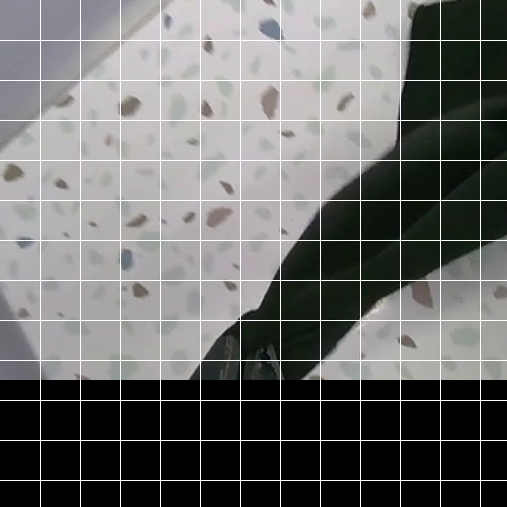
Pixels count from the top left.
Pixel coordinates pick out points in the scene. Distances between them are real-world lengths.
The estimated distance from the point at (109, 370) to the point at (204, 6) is 11.2 in.
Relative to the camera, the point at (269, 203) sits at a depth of 16.5 in.
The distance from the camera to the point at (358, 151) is 15.9 in.
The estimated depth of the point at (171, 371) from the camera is 16.6 in.
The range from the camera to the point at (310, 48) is 16.8 in.
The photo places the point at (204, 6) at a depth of 18.0 in.
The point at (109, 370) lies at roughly 17.3 in from the camera.
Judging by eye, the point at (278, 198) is 16.4 in from the camera.
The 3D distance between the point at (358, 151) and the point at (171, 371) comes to 8.2 in.
